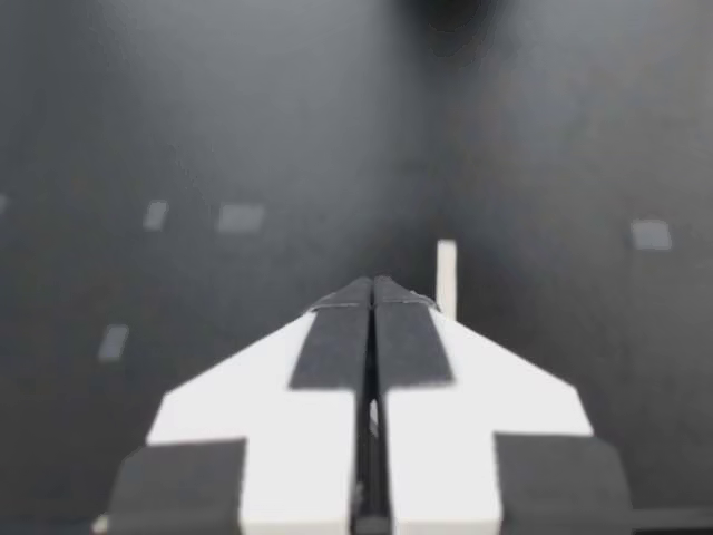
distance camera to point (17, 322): 33.2 centimeters
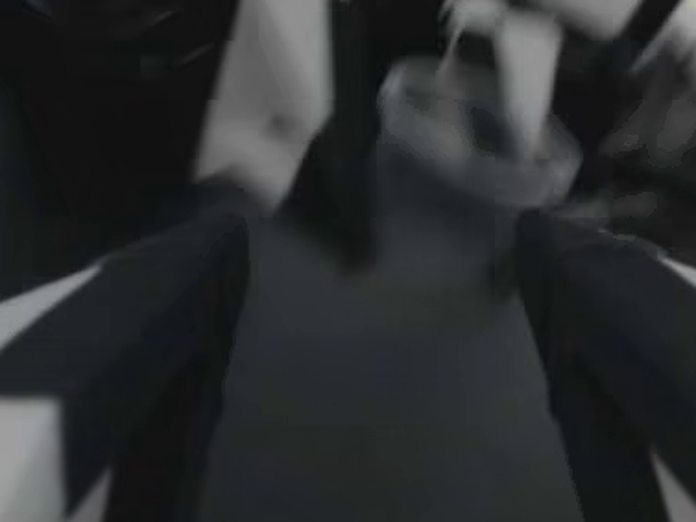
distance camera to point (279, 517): 42.2 centimeters
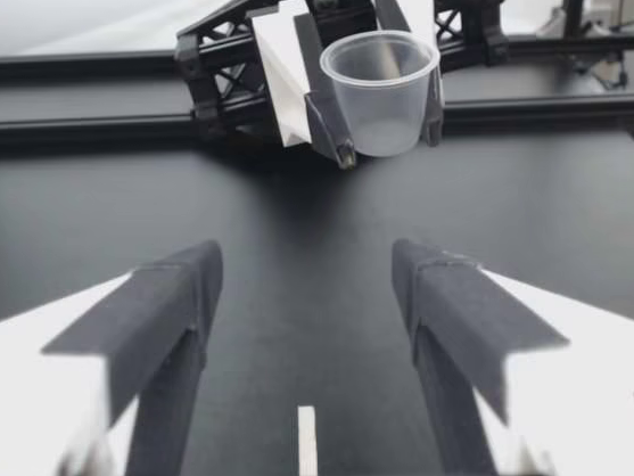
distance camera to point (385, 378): 41.6 centimeters
